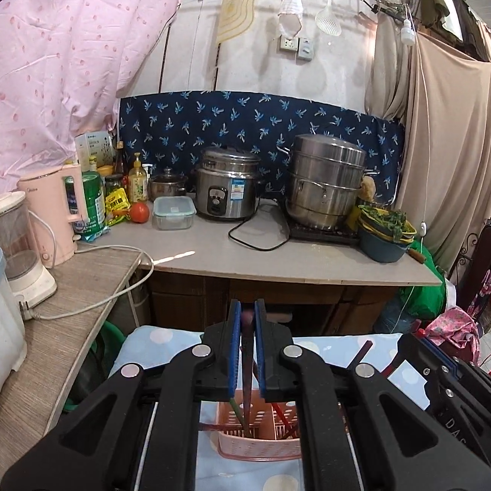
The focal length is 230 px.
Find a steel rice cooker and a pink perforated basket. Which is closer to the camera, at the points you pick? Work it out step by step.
Steel rice cooker: pixel (229, 189), depth ≈ 80.1 cm
Pink perforated basket: pixel (258, 442), depth ≈ 16.9 cm
Compare the depths: 16.9 < 80.1
Closer: pink perforated basket
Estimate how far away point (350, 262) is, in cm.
72.2
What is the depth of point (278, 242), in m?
0.784
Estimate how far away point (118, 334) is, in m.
0.585
